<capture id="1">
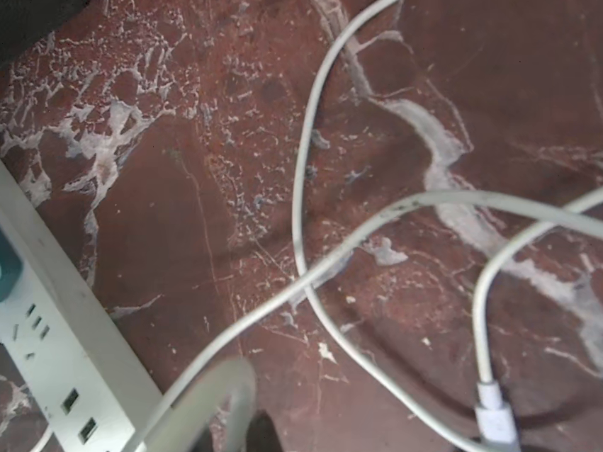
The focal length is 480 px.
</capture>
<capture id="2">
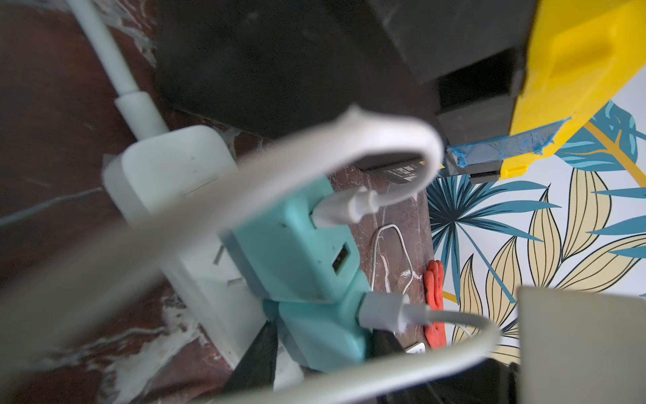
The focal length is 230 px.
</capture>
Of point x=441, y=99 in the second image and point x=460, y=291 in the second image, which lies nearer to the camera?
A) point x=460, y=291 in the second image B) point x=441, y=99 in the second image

B)

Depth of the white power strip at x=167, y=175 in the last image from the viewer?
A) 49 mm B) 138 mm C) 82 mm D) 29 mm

C)

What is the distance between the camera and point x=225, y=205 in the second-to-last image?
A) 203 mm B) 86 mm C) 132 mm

A)

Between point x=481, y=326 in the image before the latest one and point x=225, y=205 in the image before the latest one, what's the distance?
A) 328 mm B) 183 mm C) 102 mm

C)

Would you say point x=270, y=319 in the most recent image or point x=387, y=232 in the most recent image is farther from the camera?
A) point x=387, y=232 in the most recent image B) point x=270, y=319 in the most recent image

A)

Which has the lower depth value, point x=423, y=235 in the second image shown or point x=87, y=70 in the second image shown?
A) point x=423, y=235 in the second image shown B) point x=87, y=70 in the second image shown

B)

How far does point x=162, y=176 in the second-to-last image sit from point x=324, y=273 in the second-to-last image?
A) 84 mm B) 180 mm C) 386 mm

A)

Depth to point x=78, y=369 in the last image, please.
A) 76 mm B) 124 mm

A)

